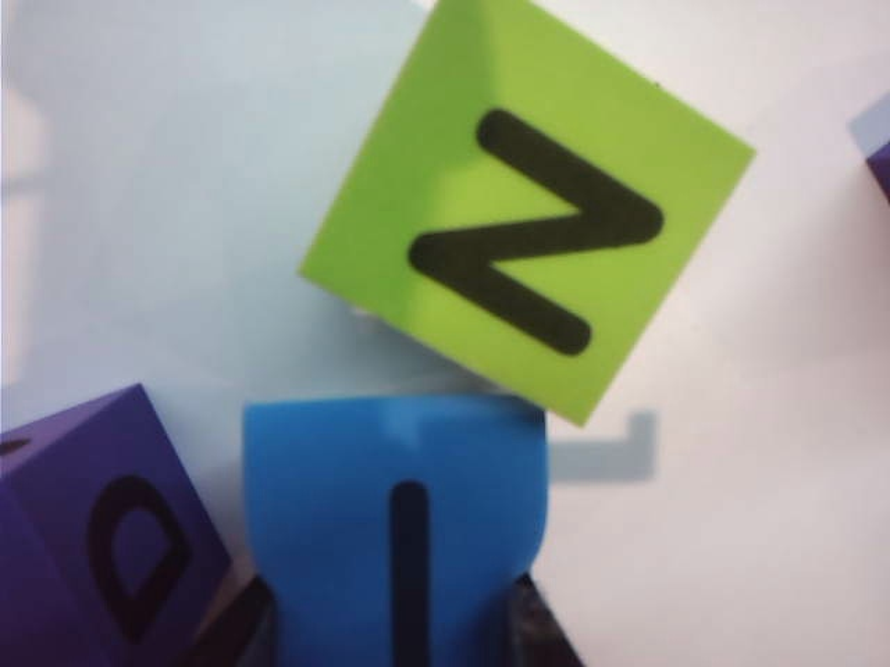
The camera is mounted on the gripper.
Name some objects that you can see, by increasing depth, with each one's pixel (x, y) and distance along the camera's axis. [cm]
green cube: [520, 202], 8.5 cm
purple cube: [110, 553], 10.9 cm

